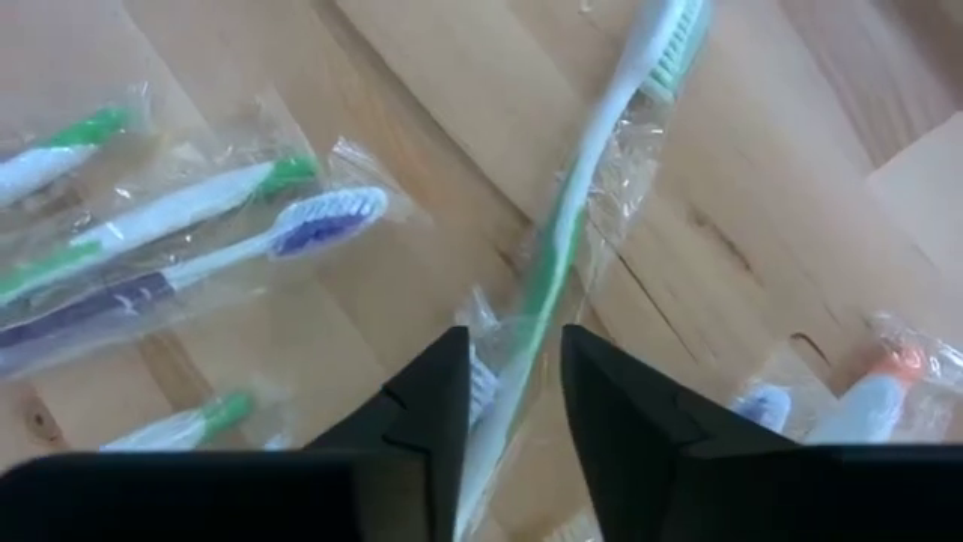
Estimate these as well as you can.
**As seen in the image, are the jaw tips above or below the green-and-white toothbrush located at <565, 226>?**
below

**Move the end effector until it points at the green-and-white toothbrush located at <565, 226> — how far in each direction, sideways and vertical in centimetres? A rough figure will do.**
right: 1 centimeter, up: 2 centimeters

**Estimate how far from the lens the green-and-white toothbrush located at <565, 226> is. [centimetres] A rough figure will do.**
12 centimeters

